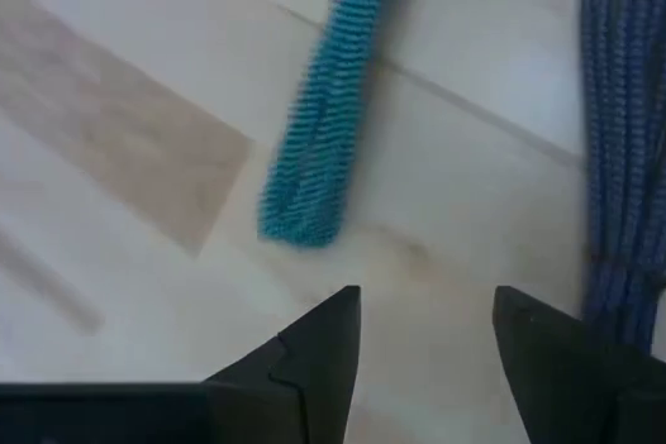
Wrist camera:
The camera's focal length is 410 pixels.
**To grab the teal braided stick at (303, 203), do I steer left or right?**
Left

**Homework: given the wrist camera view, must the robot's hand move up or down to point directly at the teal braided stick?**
Up

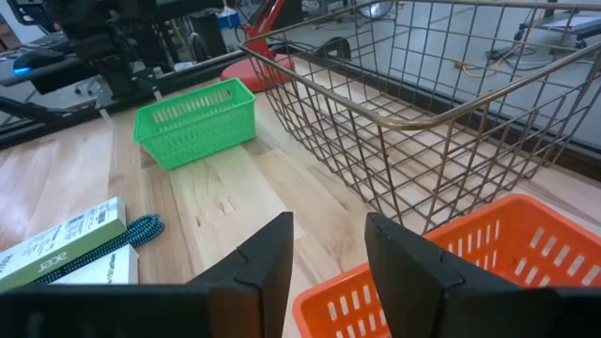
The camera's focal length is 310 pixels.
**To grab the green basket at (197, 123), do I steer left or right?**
Left

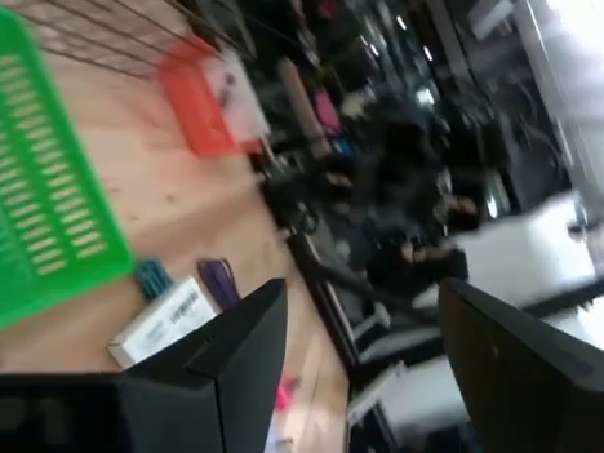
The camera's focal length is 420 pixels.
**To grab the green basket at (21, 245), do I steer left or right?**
Left

